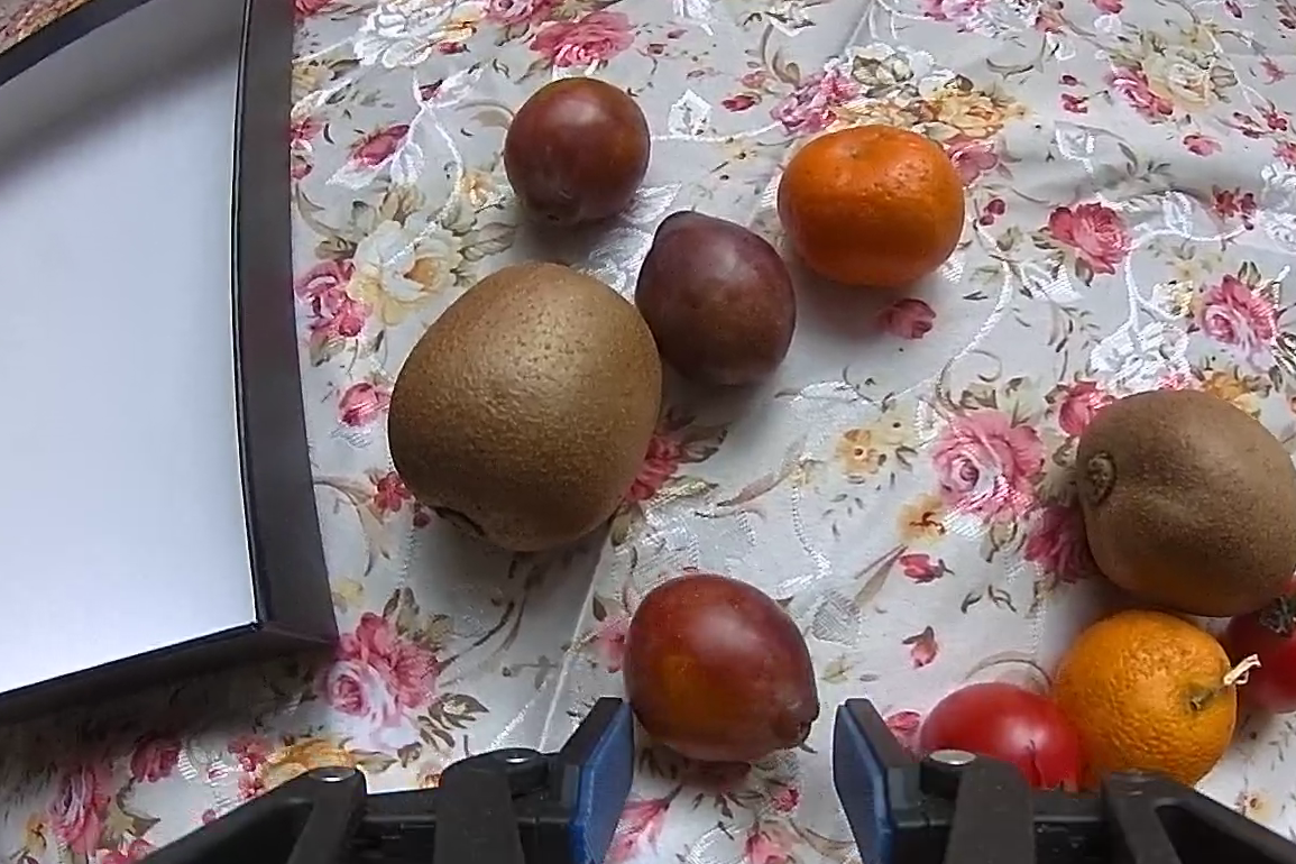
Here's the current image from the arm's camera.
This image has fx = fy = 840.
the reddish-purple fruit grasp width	3.5 cm
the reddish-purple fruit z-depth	14.9 cm
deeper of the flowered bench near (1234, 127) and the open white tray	The flowered bench
